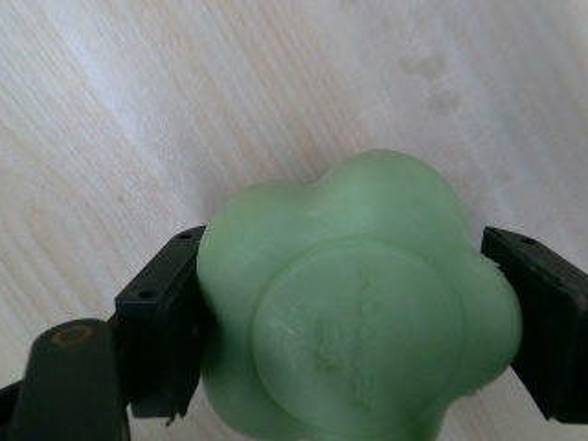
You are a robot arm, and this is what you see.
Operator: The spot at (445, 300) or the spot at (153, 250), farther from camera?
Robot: From the camera's viewpoint, the farther of the spot at (445, 300) and the spot at (153, 250) is the spot at (153, 250).
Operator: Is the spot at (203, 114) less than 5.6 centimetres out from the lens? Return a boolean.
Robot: false
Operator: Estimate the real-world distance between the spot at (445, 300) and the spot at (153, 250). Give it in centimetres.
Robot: In the real scene, the spot at (445, 300) and the spot at (153, 250) are separated by 9 centimetres, point to point.
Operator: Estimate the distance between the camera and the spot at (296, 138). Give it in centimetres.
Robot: The camera is separated from the spot at (296, 138) by 11 centimetres.
